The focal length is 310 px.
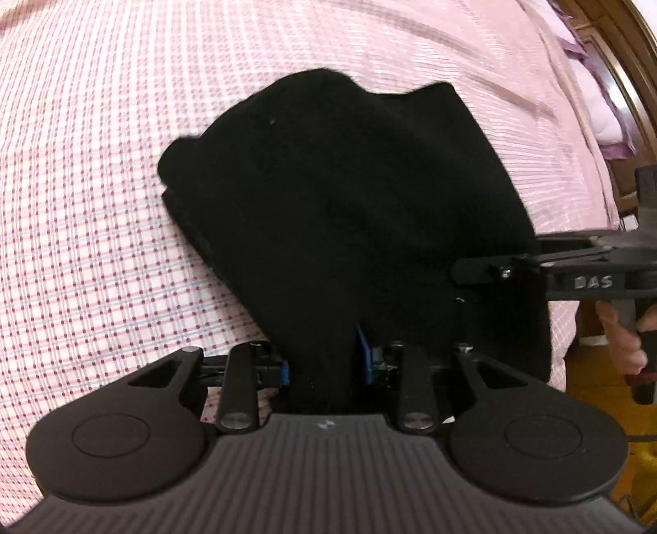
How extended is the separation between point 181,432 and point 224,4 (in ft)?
1.010

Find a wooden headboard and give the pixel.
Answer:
(624,54)

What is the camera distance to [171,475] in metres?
0.043

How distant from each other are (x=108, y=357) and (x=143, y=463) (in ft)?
0.374

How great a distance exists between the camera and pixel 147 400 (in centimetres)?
6.6

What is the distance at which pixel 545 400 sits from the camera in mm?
61

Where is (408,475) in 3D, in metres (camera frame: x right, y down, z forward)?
(0.016, 0.042, 0.048)

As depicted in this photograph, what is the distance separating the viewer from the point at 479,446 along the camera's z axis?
0.168 feet

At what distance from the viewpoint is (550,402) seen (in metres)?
0.060

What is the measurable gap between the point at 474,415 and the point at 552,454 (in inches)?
0.93

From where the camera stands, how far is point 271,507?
0.131 ft

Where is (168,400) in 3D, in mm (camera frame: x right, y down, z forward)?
(-42, 38, 68)

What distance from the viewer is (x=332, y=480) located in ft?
0.156

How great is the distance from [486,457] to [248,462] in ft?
0.161

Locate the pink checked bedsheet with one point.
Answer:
(90, 230)

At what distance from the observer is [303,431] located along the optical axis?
6.2cm

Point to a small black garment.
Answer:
(349, 214)
